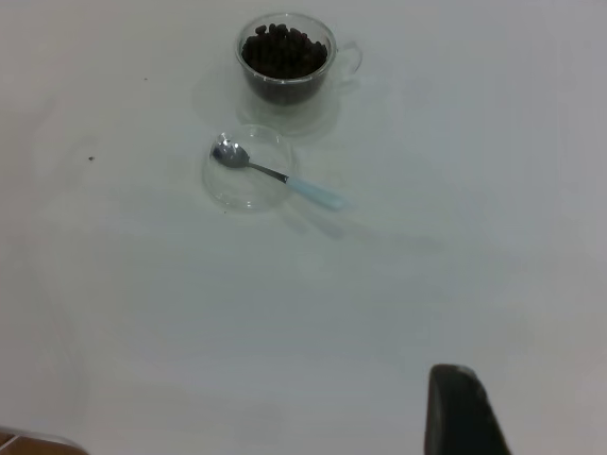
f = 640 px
[request] Checking: how far is the coffee cup seen at (285, 57) from the spoon seen at (282, 177)? Answer in a sentence.
[reply] The Euclidean distance from the coffee cup seen at (285, 57) to the spoon seen at (282, 177) measures 103 mm.
[request] Find the depth of the coffee cup seen at (285, 57). Answer in a sentence.
[reply] The coffee cup seen at (285, 57) has a depth from the camera of 561 mm.
[request] Estimate the distance from the camera to the spoon seen at (282, 177). Answer in a sentence.
[reply] In this image, the depth of the spoon seen at (282, 177) is roughly 574 mm.
